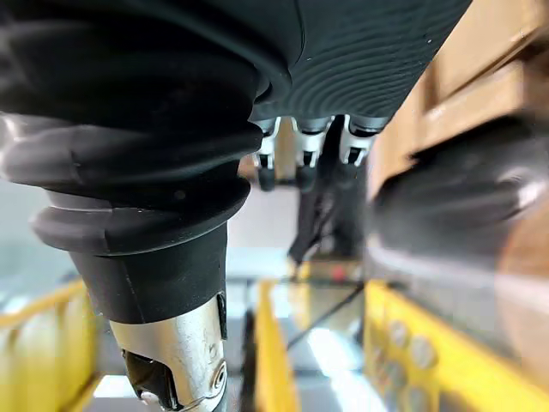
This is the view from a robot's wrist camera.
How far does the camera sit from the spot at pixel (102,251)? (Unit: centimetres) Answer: about 5.6 cm
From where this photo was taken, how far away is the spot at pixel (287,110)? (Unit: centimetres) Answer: about 8.5 cm
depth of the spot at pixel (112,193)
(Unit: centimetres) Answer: about 5.4 cm
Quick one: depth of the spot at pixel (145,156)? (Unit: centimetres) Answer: about 5.0 cm
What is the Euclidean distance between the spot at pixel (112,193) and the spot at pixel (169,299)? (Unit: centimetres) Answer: about 3.4 cm
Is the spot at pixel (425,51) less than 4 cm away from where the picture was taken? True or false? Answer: false
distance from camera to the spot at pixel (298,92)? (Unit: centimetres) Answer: about 7.4 cm
